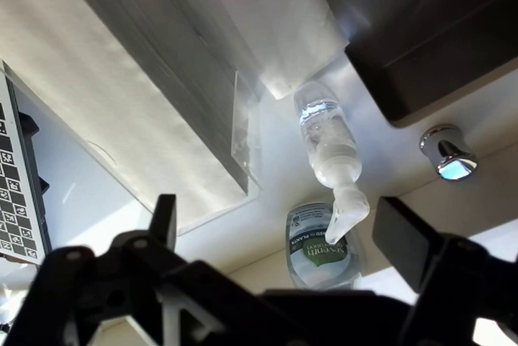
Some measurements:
**What's the end-to-end length of the small chrome knob, in cm? Answer in JSON.**
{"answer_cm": 6.9}

